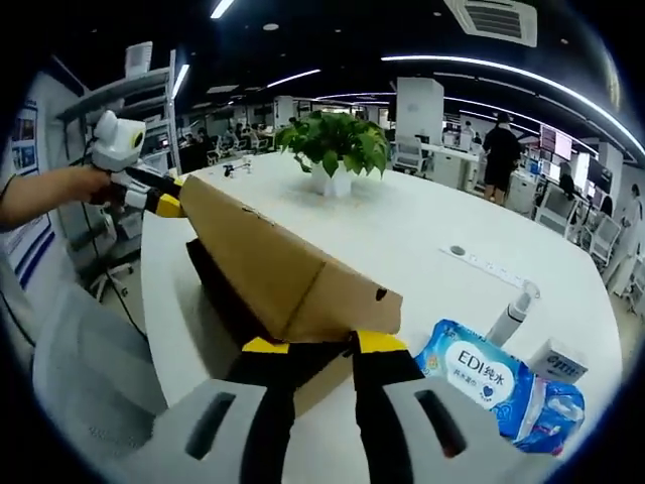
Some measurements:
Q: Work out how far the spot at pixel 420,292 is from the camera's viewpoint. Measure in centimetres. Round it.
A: 33 centimetres
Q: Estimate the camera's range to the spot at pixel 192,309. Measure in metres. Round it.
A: 0.29 metres
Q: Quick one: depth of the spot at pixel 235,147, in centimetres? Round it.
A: 541 centimetres
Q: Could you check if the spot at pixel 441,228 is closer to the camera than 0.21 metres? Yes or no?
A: no
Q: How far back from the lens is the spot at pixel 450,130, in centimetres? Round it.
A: 452 centimetres
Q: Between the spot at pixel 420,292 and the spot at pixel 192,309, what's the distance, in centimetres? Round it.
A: 38 centimetres
